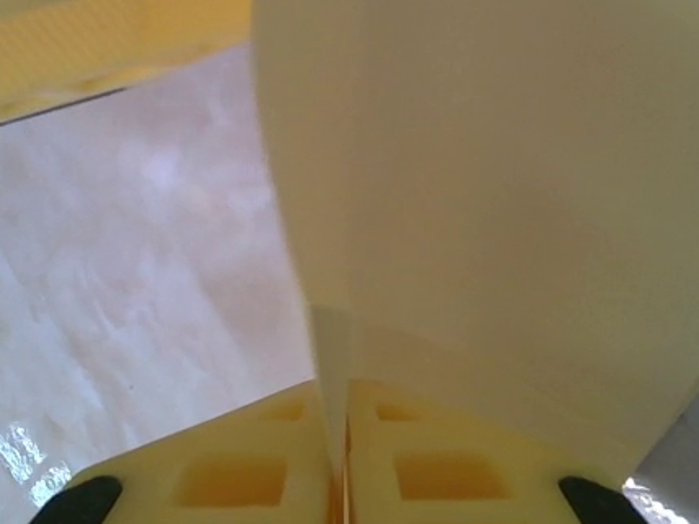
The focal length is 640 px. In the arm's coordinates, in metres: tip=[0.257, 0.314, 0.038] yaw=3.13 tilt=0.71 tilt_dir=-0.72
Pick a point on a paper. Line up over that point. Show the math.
Paper: pixel (551, 96)
Spot straight below the gripper: (427, 358)
Error right in the picture: about 0.023 m
Error up in the picture: about 0.046 m
Picture right, in the arm's axes = (cos(yaw), sin(yaw)) = (cos(3.13), sin(3.13)) = (-1.000, 0.012)
Picture up, in the arm's axes = (-sin(yaw), cos(yaw)) = (-0.012, -1.000)
Move = error right * picture right + error up * picture up = 0.023 * (-1.000, 0.012) + 0.046 * (-0.012, -1.000) = (-0.024, -0.046) m
Target = tip + move = (0.257, 0.314) + (-0.024, -0.046) = (0.233, 0.268) m
Distance to move = sqrt((-0.024)^2 + (-0.046)^2) = 0.052 m
Lined up already (within 0.02 m)? 0.052 >= 0.02, so no
